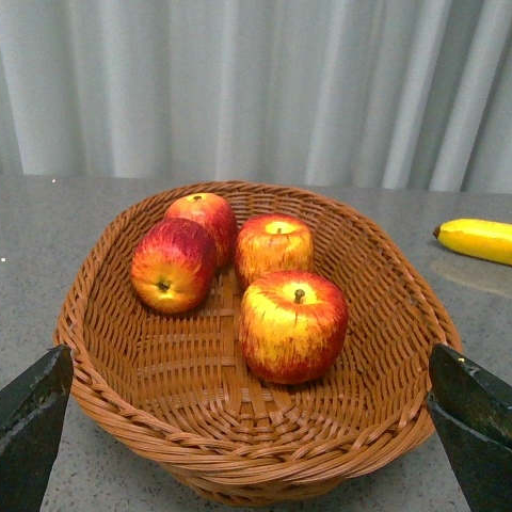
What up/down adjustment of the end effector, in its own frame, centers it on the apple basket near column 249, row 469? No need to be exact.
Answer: 8 centimeters down
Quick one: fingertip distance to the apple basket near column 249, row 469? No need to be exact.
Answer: 9 centimeters
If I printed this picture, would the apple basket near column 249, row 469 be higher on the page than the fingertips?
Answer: no
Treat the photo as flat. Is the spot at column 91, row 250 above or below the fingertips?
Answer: above
